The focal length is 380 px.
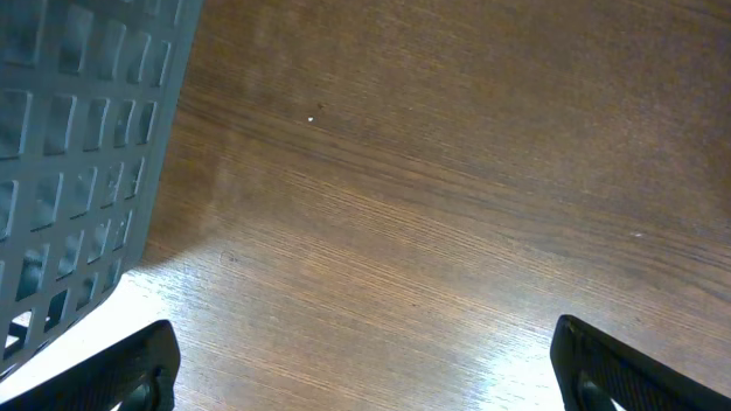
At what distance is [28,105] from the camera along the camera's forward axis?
0.472 ft

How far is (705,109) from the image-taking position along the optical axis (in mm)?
247

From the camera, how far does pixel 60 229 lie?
186 millimetres

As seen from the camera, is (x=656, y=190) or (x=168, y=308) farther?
(x=168, y=308)

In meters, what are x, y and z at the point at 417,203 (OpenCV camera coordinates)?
(0.038, -0.001, 0.277)

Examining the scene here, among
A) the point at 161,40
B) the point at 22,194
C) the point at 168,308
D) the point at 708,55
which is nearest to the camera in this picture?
the point at 22,194

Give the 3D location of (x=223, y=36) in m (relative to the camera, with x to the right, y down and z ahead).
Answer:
(-0.101, -0.120, 0.269)

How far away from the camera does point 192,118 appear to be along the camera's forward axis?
28.2 cm

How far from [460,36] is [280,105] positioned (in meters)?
0.134

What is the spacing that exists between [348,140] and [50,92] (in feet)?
0.549

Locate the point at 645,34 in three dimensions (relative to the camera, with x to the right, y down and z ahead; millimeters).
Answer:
(182, -111, 243)

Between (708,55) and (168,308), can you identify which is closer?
(708,55)

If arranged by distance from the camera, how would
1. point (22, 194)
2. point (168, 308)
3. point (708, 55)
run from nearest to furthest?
point (22, 194) < point (708, 55) < point (168, 308)

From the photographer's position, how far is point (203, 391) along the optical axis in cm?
32.4

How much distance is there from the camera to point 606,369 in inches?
2.80

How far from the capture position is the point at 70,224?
0.193 meters

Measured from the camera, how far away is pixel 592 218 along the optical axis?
267 mm

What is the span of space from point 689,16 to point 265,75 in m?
0.282

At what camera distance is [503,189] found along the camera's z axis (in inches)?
10.61

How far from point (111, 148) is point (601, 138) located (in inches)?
12.02

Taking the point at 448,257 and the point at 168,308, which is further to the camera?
the point at 168,308

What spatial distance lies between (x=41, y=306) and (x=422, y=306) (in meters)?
0.232

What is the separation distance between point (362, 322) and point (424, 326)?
0.048 m
